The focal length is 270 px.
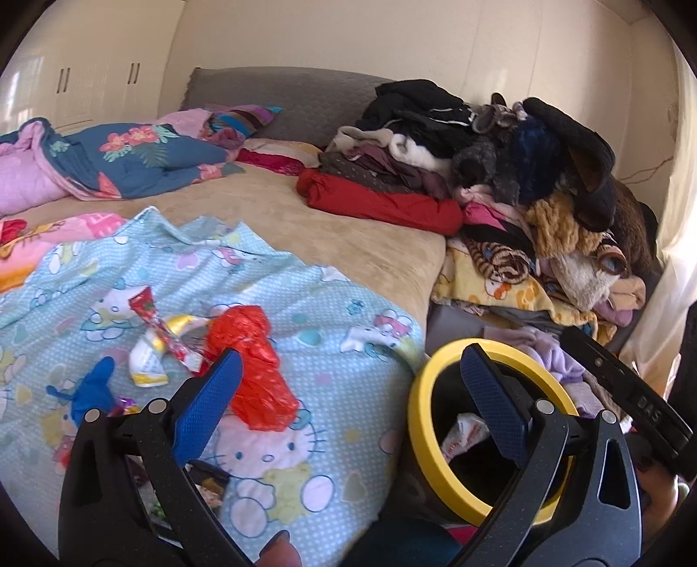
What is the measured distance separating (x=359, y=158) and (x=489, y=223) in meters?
0.48

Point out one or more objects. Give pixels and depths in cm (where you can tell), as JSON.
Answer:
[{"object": "white-yellow wrapper", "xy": [148, 364], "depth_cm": 19.9}, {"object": "blue scrap", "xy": [94, 386]}, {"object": "red-and-white candy wrapper", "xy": [164, 336], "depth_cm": 21.0}, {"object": "pale-blue cartoon sheet", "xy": [305, 305], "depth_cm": 36.1}]

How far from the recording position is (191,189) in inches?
28.77

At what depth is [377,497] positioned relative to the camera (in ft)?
0.62

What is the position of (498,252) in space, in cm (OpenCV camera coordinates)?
(46.4, -7.8, 73.7)

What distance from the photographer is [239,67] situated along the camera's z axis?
56.12 inches

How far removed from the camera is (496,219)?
2.550 ft

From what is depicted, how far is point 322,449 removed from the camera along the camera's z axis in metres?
0.20

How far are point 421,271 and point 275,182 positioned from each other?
0.67m

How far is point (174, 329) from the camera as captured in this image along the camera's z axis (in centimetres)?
23.0

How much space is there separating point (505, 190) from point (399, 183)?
0.36 m

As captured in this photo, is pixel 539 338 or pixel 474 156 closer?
pixel 539 338

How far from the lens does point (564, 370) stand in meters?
0.49

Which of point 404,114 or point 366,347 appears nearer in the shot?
point 366,347

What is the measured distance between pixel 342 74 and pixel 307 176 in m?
1.01

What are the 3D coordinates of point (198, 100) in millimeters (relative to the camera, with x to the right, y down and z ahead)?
(-1131, -1337, 1470)

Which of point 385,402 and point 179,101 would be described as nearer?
point 385,402

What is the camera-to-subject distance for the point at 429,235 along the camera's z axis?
2.640 ft
